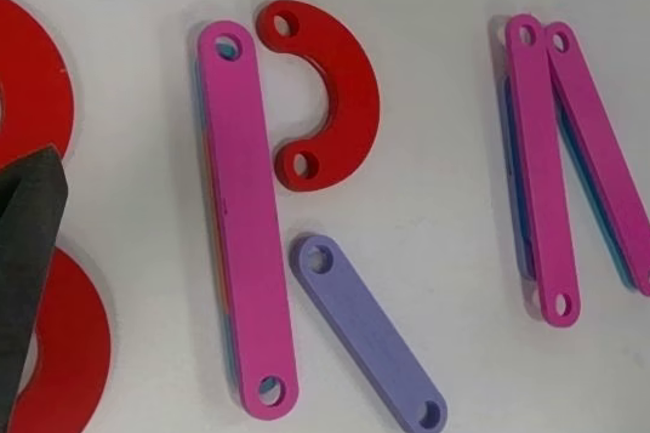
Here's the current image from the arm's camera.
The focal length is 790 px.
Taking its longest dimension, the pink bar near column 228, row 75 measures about 5.1 in.
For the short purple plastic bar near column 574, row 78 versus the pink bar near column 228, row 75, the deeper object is the short purple plastic bar.
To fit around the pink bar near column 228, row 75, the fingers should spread 0.8 in.
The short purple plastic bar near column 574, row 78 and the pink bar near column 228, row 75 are 6.5 in apart.
